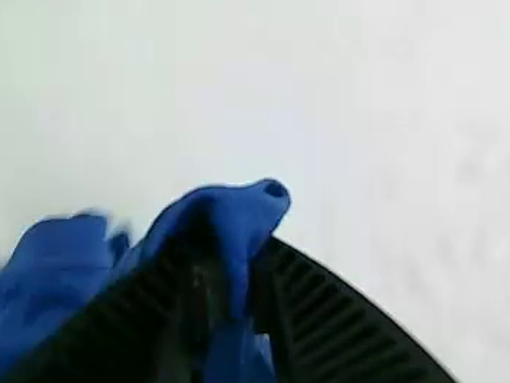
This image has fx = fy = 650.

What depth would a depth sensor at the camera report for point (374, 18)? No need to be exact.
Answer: approximately 326 mm
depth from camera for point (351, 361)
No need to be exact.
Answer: approximately 96 mm
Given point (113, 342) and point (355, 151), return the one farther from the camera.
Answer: point (355, 151)
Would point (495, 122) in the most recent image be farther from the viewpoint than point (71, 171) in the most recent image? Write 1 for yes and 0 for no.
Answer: 0
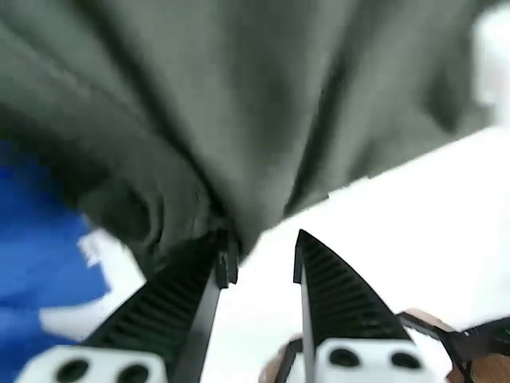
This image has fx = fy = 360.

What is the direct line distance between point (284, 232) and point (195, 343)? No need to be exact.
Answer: approximately 84 mm
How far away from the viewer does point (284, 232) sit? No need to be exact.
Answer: approximately 167 mm
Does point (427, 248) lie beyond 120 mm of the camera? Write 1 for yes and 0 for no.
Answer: 1
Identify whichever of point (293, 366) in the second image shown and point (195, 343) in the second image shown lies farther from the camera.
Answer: point (293, 366) in the second image shown
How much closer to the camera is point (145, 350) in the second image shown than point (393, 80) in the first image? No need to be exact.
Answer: 237 mm
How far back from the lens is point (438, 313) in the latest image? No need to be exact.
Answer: approximately 218 mm
